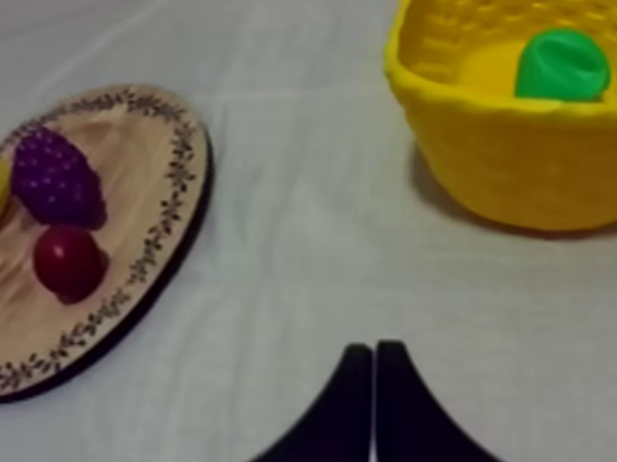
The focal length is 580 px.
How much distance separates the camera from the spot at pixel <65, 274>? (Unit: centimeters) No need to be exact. 34
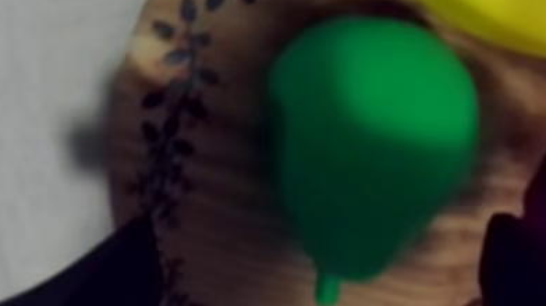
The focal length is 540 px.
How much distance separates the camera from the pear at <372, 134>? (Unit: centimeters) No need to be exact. 14
